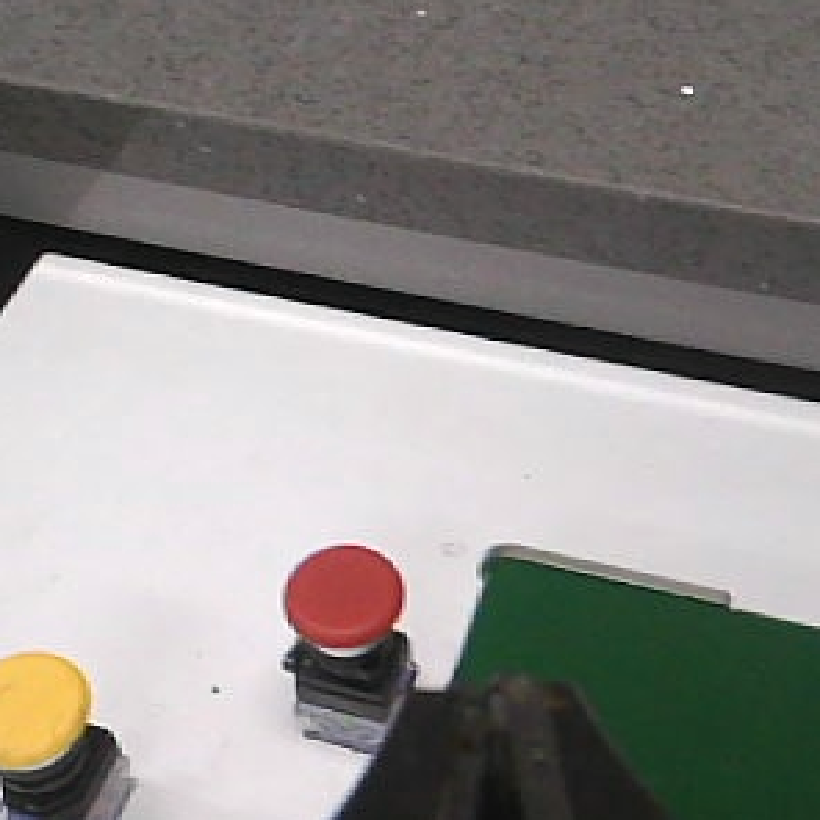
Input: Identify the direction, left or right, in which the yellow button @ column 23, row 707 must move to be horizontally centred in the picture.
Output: right
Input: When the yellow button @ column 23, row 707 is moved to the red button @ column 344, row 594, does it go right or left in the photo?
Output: right
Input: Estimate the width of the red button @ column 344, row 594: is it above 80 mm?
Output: no
